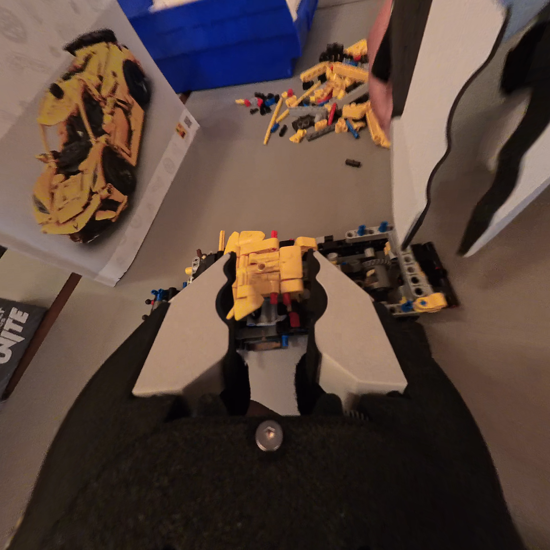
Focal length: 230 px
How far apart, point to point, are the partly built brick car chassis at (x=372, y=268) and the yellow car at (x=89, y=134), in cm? 29.5 cm
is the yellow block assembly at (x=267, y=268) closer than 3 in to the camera No
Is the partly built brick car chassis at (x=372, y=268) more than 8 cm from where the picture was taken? Yes
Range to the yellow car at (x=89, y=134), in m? 0.228 m
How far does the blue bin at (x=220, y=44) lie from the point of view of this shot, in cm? 32.2 cm
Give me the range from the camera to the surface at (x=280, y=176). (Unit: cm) 28.0 cm
